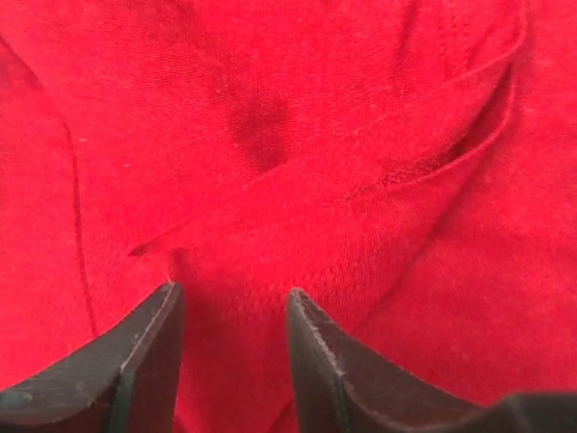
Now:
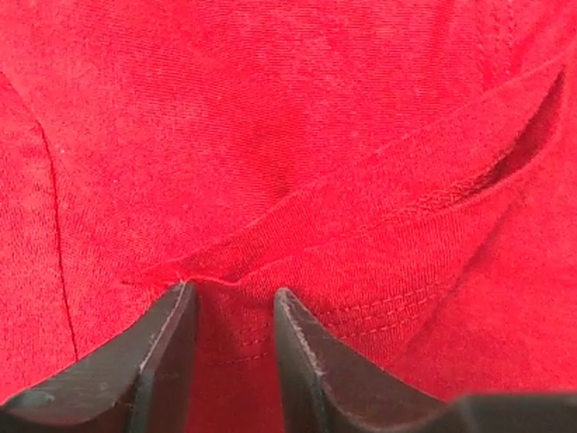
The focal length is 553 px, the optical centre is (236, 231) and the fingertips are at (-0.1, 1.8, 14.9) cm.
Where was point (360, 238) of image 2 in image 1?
[338, 207]
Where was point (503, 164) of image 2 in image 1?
[460, 145]
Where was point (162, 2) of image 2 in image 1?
[170, 11]
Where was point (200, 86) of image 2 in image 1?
[202, 81]
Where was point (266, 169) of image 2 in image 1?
[258, 152]
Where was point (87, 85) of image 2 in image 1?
[106, 81]
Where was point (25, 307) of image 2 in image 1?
[48, 275]
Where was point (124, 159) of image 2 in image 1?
[136, 145]
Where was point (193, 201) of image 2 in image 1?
[195, 179]
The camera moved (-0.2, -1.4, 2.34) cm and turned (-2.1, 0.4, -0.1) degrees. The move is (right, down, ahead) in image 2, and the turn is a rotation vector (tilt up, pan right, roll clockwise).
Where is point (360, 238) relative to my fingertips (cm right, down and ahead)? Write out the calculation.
Match in image 1: (338, 207)
Lens distortion: small
With the camera's turn undone = (338, 207) rotated by (2.1, -0.4, 0.1) degrees = (334, 187)
Disparity in y = 187 - 238 = -51 px
Pixels from centre = 187 - 231 = -44 px
Depth = (focal length × move down - pixels from centre × move ahead) / disparity = (553 × (-1.4) - (-44) × 2.34) / (-51) = (-774.2 - (-102.96)) / (-51) = -671.24 / (-51) = 13.2 cm
Right of the camera = (x - centre x) × depth / focal length = (360 - 236) × 13.2 / 553 = 3.0 cm
Down from the camera = (y - centre y) × depth / focal length = (238 - 231) × 13.2 / 553 = 0.2 cm
From the fingertips = (right, down, depth) - fingertips = (3.0, 0.2, 13.2) - (-0.1, 1.8, 14.9) = (3.1, -1.6, -1.7) cm
Would the fingertips close on that exact spot? no
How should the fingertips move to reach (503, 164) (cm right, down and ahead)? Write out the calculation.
Match in image 1: (460, 145)
Lens distortion: small
With the camera's turn undone = (460, 145) rotated by (2.1, -0.4, 0.1) degrees = (457, 125)
Disparity in x = 457 - 503 = -46 px
Pixels from centre = 457 - 236 = 221 px
Depth = (focal length × move right - pixels from centre × move ahead) / disparity = (553 × (-0.2) - 221 × 2.34) / (-46) = (-110.6 - 517.14) / (-46) = -627.74 / (-46) = 13.6 cm
Right of the camera = (x - centre x) × depth / focal length = (503 - 236) × 13.6 / 553 = 6.6 cm
Down from the camera = (y - centre y) × depth / focal length = (164 - 231) × 13.6 / 553 = -1.6 cm
From the fingertips = (right, down, depth) - fingertips = (6.6, -1.6, 13.6) - (-0.1, 1.8, 14.9) = (6.7, -3.4, -1.3) cm
Would the fingertips close on that exact spot? no
